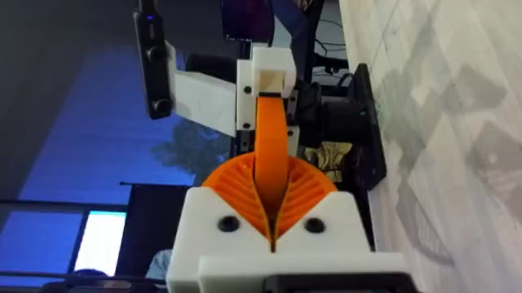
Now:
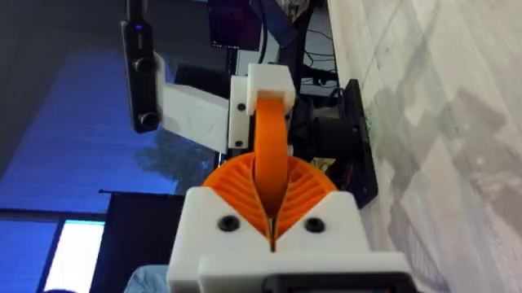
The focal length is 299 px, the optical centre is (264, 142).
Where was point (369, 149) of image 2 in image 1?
[377, 131]
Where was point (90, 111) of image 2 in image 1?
[109, 106]
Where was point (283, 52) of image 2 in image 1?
[295, 43]
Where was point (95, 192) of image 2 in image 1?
[116, 184]
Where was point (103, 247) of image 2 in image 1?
[125, 236]
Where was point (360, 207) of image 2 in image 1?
[369, 190]
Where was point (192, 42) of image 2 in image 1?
[206, 36]
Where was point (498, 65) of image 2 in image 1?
[500, 39]
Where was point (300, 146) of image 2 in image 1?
[308, 129]
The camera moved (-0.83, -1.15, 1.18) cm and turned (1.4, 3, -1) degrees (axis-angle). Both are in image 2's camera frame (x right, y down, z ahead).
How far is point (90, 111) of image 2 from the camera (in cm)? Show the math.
In image 1: (109, 106)
Lens distortion: small
Without the rotation = (109, 106) rotated by (-1.4, -3, 1) degrees = (90, 110)
Shift in y = 110 - 111 = -1 px, too small to triangulate
Depth ≈ 260.1 cm
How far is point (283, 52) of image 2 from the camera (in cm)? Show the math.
In image 1: (295, 43)
Lens distortion: small
Without the rotation = (295, 43) rotated by (-1.4, -3, 1) degrees = (281, 52)
Shift in x = 281 - 283 = -2 px, too small to triangulate
Depth ≈ 106.9 cm
